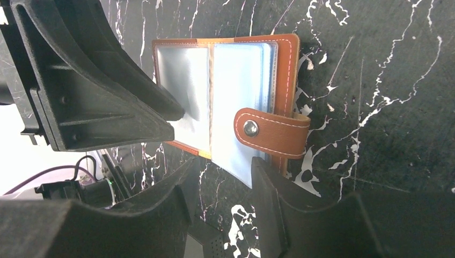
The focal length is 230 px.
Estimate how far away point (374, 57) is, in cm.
10.8
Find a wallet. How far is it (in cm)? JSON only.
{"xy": [228, 77], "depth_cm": 16.5}
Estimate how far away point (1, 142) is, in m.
0.62
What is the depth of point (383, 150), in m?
0.11
